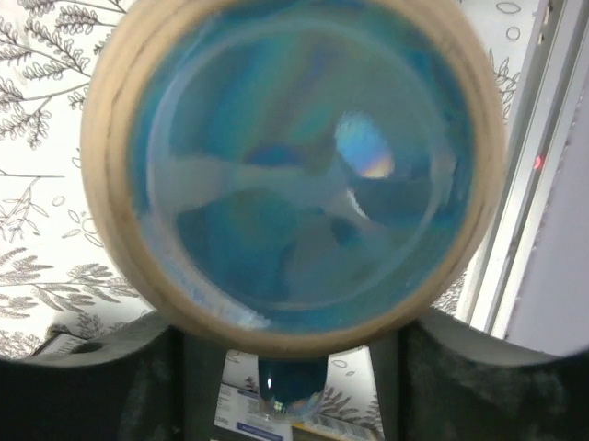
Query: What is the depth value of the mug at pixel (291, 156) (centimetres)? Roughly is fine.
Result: The depth is 8 cm.
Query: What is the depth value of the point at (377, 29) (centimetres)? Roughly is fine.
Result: The depth is 8 cm.
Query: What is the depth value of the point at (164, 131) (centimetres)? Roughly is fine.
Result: The depth is 8 cm.
